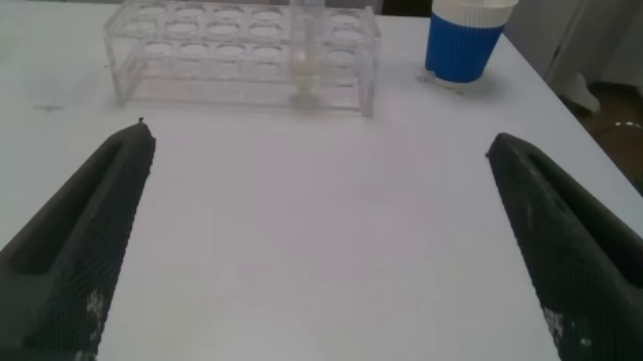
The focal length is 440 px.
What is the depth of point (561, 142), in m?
0.392
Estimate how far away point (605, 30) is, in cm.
161.2
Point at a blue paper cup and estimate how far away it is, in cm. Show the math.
Position in the image: (470, 15)
Edge pixels: (429, 28), (499, 36)
Apparent size = sqrt((499 - 429)**2 + (36 - 28)**2) = 70 px
True size ~ 6.5 cm
Depth = focal length * true size / apparent size = 440 * 6.5 / 70 = 40.9 cm
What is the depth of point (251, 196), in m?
0.328
